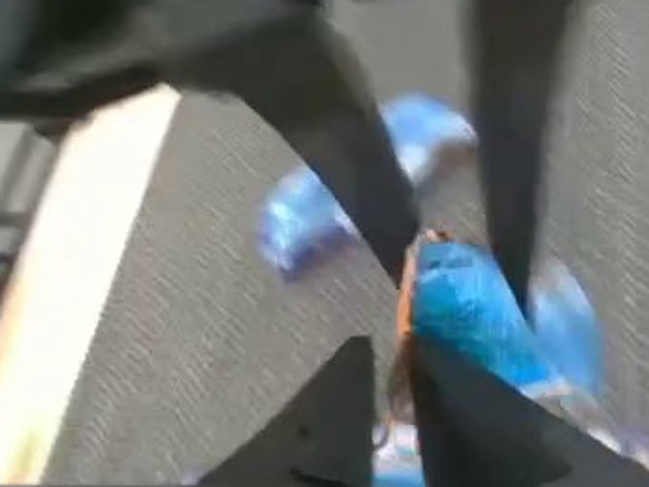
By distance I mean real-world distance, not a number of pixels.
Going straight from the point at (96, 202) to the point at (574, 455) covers 41 centimeters.
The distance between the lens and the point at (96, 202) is 42 centimeters.
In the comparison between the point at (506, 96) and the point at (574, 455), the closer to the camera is the point at (574, 455).
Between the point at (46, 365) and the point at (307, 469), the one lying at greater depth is the point at (46, 365).
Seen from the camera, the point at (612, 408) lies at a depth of 23 centimeters.
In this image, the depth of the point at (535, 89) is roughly 11 centimeters.
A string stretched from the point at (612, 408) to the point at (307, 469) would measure 20 centimeters.
